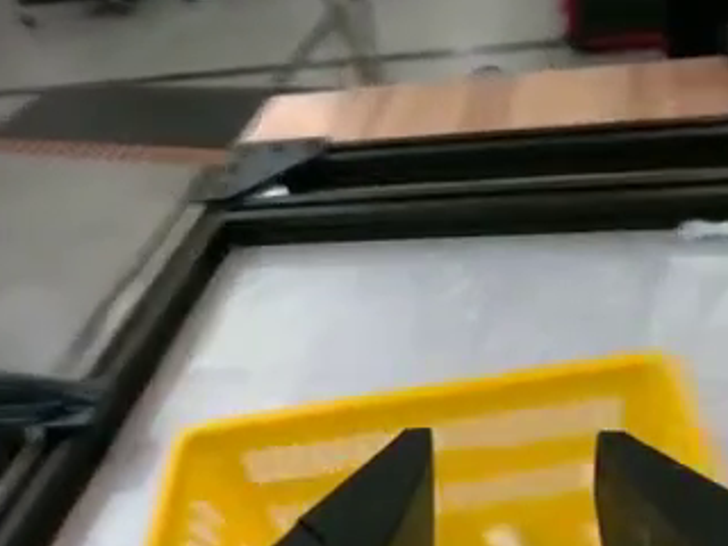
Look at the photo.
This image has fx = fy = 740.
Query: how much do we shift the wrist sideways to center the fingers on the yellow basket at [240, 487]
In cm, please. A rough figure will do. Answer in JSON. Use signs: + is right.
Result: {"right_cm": -8}
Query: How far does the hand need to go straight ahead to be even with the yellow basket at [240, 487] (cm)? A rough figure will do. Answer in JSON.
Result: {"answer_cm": 11}
